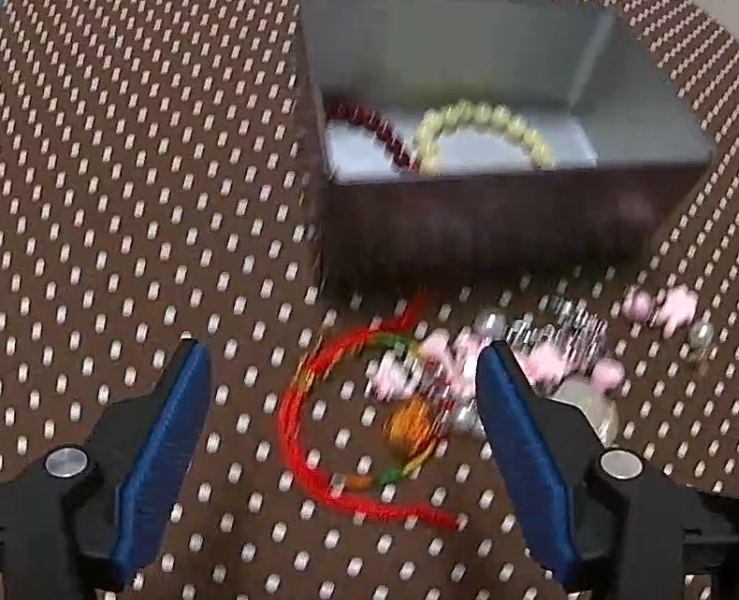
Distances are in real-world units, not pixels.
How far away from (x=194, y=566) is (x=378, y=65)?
0.21 meters

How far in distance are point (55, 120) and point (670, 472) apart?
308mm

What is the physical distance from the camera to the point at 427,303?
0.22m

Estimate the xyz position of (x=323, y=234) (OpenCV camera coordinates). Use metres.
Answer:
(-0.015, -0.021, 0.181)

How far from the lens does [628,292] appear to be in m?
0.23

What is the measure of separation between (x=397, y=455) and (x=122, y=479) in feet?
0.41

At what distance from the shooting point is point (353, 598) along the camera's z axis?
165 millimetres

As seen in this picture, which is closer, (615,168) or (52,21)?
(615,168)

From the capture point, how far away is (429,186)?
162 millimetres

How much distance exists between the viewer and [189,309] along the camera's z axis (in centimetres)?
20.3

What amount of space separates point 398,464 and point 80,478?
130 millimetres

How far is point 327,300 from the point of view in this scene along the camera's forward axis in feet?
0.70

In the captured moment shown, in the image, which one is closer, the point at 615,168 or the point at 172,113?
the point at 615,168

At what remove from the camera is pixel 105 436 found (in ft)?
0.28

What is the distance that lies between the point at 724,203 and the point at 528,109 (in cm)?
12.2

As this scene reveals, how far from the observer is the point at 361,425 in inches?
7.58

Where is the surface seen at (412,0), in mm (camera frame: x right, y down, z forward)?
(18, -117, 204)

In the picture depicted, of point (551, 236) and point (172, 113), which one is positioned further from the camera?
point (172, 113)

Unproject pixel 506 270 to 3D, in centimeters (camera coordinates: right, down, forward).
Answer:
(5.4, -1.1, 22.1)

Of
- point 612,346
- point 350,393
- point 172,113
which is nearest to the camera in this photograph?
point 350,393

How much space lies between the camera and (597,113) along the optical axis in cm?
25.1

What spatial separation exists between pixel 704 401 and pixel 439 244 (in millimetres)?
135

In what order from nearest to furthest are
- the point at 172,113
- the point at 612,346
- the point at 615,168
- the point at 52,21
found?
the point at 615,168 → the point at 612,346 → the point at 172,113 → the point at 52,21
